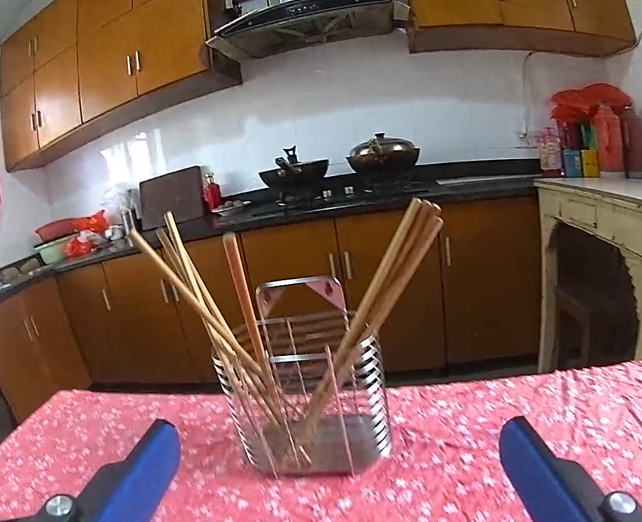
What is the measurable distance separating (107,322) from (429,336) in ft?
4.904

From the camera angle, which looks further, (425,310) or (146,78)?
(146,78)

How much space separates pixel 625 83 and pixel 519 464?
217.2 cm

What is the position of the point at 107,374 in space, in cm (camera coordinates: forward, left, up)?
(179.1, 115.6, -56.6)

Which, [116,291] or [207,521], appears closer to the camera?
[207,521]

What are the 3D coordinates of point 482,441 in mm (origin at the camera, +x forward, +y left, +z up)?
(316, -153, -168)

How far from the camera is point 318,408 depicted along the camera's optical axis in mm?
310

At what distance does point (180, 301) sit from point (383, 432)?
1.418m

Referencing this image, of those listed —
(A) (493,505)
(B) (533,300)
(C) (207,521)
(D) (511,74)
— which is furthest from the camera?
(D) (511,74)

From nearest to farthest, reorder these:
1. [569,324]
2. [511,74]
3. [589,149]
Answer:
[569,324] → [589,149] → [511,74]

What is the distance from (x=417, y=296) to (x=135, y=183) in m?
1.714

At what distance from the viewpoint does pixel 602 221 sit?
0.742 meters

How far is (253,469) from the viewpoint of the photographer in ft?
1.096

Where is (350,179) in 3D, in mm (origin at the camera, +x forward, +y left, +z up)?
(1774, -132, 379)

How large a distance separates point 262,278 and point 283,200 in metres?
0.384

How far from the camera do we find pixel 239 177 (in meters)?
1.977

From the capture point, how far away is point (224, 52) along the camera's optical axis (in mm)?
1616

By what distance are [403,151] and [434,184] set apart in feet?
0.795

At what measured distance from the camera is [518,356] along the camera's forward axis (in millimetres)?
1415

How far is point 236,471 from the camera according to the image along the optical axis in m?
0.332

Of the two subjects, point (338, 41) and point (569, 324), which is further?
point (338, 41)

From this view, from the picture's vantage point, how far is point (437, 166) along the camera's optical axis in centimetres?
179.8

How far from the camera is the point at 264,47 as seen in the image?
5.465 ft
